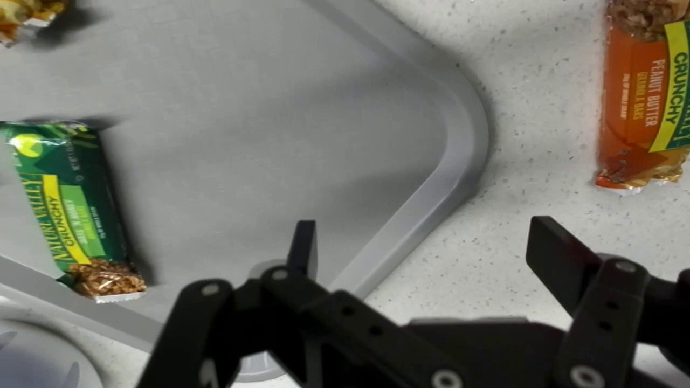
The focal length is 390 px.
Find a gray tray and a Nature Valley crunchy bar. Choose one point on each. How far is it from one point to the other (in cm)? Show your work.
Gray tray: at (300, 115), depth ≈ 22.7 cm
Nature Valley crunchy bar: at (56, 147), depth ≈ 21.5 cm
Difference across the image ≈ 13.3 cm
Depth difference = 22.7 - 21.5 = 1.2 cm
Total distance = √(difference across the image² + depth difference²) = √(13.3² + 1.2²) = 13.4 cm
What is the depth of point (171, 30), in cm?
20.4
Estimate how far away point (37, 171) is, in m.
0.221
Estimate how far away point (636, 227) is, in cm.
26.8
